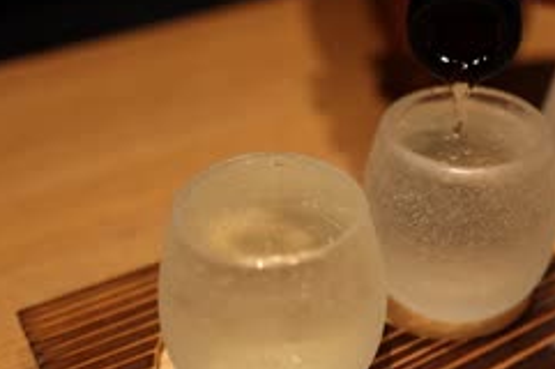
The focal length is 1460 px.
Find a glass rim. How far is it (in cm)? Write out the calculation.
Pixel: (286, 254)
Edges: (171, 217), (367, 206)
Span in pixels = √((367 − 171)² + (217 − 206)²) = 196 px
True span ≈ 4.8 cm
Depth = focal length × true span ÷ span in pixels = 1460 × 4.8 ÷ 196 = 35.8 cm
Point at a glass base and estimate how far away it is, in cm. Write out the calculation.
Pixel: (450, 326)
Edges: (388, 321), (528, 305)
Span in pixels = √((528 − 388)² + (321 − 305)²) = 141 px
True span ≈ 4.0 cm
Depth = focal length × true span ÷ span in pixels = 1460 × 4.0 ÷ 141 = 41.4 cm
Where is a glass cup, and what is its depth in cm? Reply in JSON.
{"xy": [270, 291], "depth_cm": 34.5}
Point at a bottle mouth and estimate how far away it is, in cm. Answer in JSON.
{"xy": [466, 28], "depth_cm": 38.5}
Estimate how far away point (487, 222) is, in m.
0.380
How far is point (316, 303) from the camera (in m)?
0.350
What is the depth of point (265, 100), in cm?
52.8
